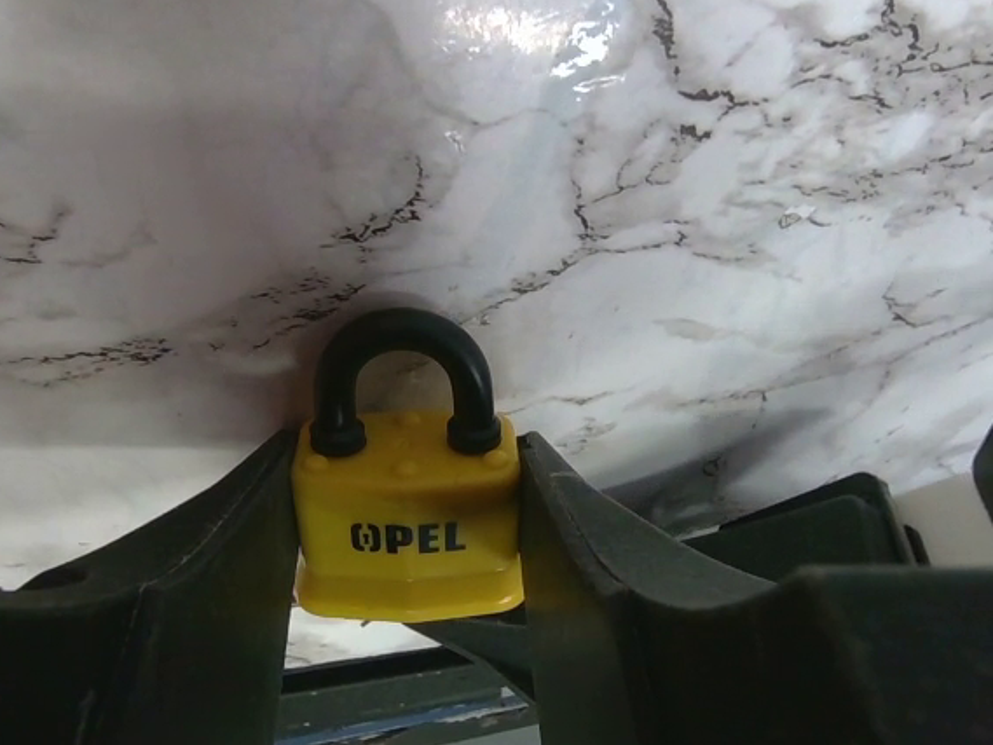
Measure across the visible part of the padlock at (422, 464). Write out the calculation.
Real span ≈ 4.2 cm
Edges: (293, 468), (518, 462)
Apparent span = sqrt((518 - 293)^2 + (468 - 462)^2) = 225 px
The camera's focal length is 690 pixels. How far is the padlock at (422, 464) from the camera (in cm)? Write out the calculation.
Depth = focal length * real span / apparent span = 690 * 4.2 / 225 = 12.9 cm
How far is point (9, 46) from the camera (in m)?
0.079
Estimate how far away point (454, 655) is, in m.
0.292
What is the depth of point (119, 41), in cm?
8.2
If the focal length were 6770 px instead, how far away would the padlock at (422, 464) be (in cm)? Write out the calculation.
Depth = focal length * real span / apparent span = 6770 * 4.2 / 225 = 126.4 cm
